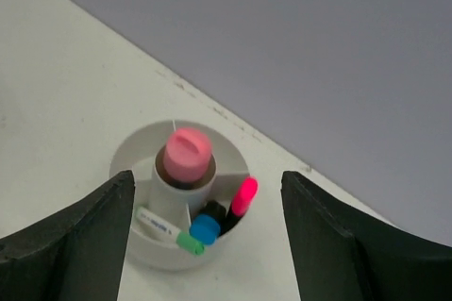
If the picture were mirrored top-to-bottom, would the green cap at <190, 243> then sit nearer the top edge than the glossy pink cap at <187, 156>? yes
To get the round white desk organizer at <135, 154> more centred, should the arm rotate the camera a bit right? no
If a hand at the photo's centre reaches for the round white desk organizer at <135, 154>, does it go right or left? left
